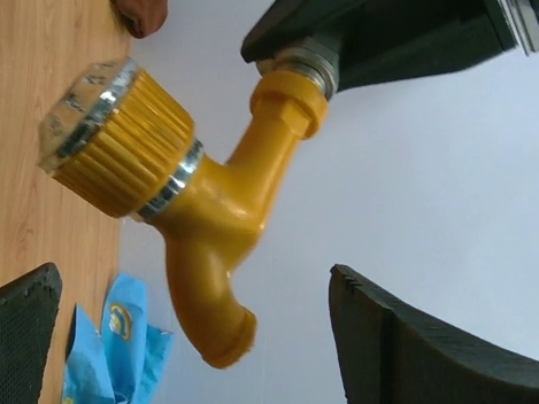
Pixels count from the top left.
Operator: What is the fingertip distance to the brass-orange bent tap spout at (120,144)? Measure in mm.
Robot: 50mm
